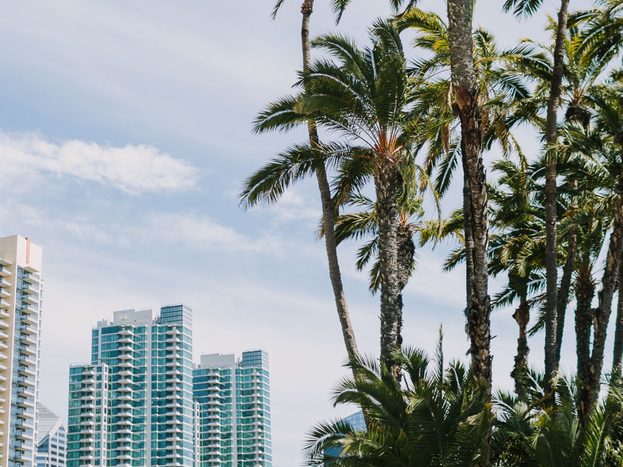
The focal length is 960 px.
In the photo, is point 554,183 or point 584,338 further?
point 584,338

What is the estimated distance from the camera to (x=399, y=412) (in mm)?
17301

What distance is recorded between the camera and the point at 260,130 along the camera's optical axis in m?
23.8

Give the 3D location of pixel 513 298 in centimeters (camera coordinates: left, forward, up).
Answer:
(-661, 3199, -210)

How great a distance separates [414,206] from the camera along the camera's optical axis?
20632mm

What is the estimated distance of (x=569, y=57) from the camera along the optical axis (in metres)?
25.3

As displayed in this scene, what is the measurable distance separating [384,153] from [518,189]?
304 inches

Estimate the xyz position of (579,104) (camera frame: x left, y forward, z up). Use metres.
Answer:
(-7.29, 26.07, 3.52)

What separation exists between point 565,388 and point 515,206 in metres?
8.40

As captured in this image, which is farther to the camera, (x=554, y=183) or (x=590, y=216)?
(x=590, y=216)

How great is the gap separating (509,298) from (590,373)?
1196cm

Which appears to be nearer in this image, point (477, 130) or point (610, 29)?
point (477, 130)

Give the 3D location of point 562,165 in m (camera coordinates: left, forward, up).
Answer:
(-6.52, 25.08, 1.77)

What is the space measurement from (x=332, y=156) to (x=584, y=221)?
27.2 ft

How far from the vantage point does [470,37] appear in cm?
1878

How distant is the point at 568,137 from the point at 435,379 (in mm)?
9053

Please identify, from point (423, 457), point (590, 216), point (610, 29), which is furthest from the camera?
point (590, 216)

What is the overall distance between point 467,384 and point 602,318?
476 cm

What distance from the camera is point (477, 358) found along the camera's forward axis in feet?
60.0

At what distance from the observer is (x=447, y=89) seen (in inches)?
813

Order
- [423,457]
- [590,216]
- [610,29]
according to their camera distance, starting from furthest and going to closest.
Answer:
[590,216]
[610,29]
[423,457]

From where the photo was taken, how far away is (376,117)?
22153 millimetres

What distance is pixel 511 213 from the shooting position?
1118 inches
